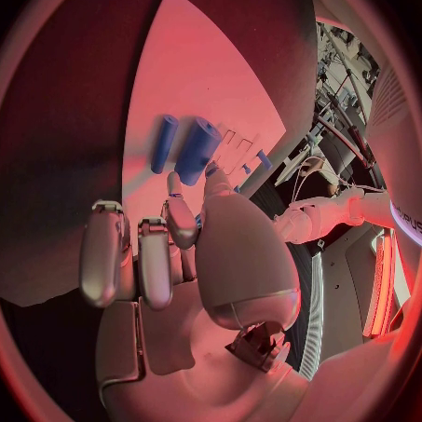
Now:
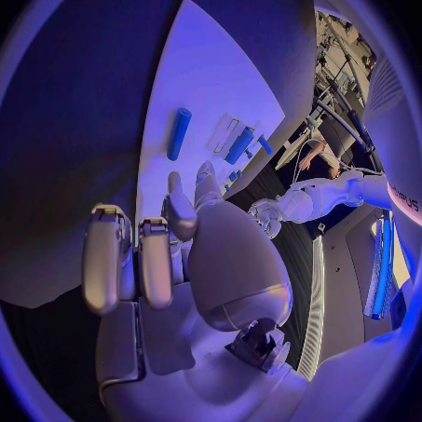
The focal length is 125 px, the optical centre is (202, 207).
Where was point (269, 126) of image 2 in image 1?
[269, 140]
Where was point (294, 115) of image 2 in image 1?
[295, 130]
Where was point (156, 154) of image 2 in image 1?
[140, 164]
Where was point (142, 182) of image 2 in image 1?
[126, 193]
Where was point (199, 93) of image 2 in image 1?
[188, 98]
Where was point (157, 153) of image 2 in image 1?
[141, 163]
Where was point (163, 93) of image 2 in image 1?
[145, 96]
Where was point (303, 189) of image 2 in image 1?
[302, 209]
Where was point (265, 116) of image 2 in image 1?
[264, 130]
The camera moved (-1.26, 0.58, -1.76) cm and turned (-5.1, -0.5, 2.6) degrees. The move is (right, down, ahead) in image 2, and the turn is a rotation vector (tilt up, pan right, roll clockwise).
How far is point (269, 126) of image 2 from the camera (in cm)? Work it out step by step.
Same point in image 1: (269, 140)
Lens distortion: too large to triangulate
Depth by eye ≈ 27.2 cm
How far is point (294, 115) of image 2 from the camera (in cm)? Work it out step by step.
Same point in image 1: (295, 130)
Lens distortion: too large to triangulate
Depth by eye ≈ 34.5 cm
